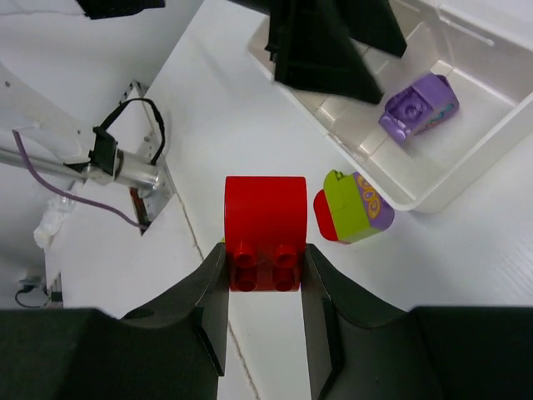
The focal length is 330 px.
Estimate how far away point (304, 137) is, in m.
0.448
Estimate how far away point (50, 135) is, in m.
0.476
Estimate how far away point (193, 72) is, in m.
0.675
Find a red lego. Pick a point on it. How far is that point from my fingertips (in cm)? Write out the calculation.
Where the fingertips would meet: at (266, 251), depth ≈ 14.9 cm
Red lego: at (265, 207), depth ≈ 12.3 cm
Ahead = object depth - fingertip depth = 12.3 - 14.9 = -2.6 cm
Right of the fingertips ≈ 0.0 cm
Down from the fingertips ≈ -2.0 cm
Total distance = √(ahead² + right² + down²) = √((-2.6)² + 0.0² + (-2.0)²) = 3.3 cm
